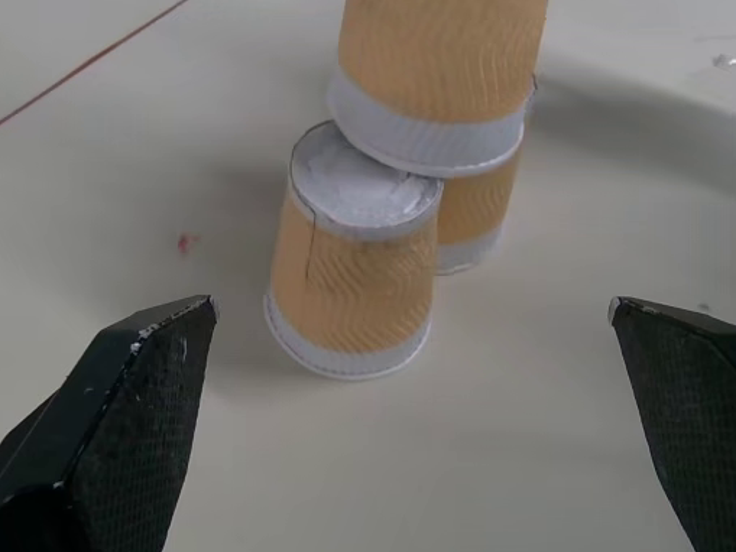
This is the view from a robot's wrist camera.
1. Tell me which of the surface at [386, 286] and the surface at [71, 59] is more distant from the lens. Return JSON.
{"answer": "surface at [71, 59]"}
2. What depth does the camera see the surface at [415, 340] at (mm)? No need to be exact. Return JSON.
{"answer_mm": 238}
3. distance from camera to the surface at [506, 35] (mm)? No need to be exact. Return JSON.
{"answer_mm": 167}
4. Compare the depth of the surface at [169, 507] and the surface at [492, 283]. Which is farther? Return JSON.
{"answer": "surface at [492, 283]"}
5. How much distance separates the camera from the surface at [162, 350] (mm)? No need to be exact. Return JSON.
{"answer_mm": 77}
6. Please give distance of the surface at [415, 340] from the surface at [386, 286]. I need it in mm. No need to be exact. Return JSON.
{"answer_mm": 52}
